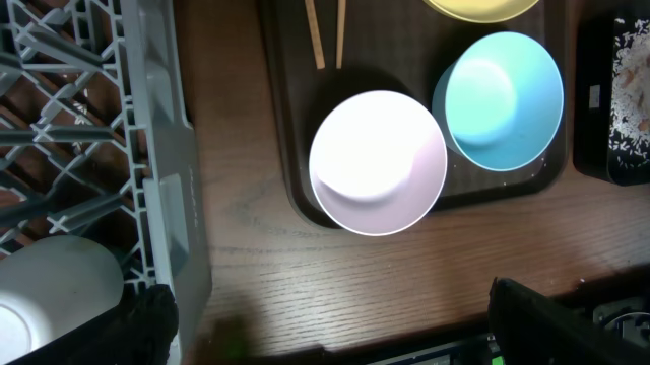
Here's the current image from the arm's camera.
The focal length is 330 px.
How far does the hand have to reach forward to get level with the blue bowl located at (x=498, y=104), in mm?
265

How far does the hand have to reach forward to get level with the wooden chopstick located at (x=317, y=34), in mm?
248

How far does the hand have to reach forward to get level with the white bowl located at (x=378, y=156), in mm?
222

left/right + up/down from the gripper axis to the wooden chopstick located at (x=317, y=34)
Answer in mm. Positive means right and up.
[-8, 62]

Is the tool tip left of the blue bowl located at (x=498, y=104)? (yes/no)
yes

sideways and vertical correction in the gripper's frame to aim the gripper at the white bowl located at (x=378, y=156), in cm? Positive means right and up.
[4.9, -4.3]

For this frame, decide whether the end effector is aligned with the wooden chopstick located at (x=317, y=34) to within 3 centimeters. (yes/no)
no

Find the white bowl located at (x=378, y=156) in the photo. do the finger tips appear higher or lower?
lower

